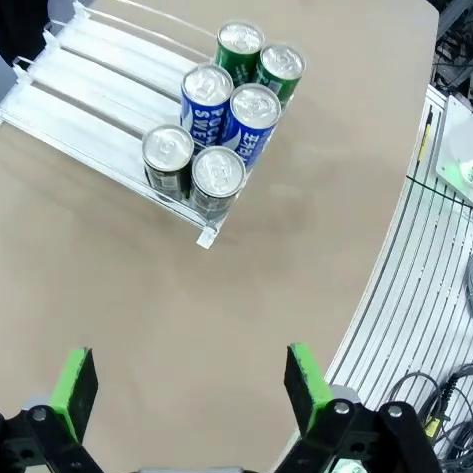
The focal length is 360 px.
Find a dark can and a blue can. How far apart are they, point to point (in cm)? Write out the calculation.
Dark can: pixel (166, 145), depth ≈ 34.6 cm
Blue can: pixel (255, 107), depth ≈ 33.7 cm
Offset across the image ≈ 9.6 cm
Depth offset = 34.6 − 33.7 = 0.9 cm
Total distance = √(offset across the image² + depth offset²) = √(9.6² + 0.9²) = 9.6 cm
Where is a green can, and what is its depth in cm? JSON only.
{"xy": [240, 38], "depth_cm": 35.1}
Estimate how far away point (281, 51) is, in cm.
35.1
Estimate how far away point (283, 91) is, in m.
0.366
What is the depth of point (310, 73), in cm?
50.9
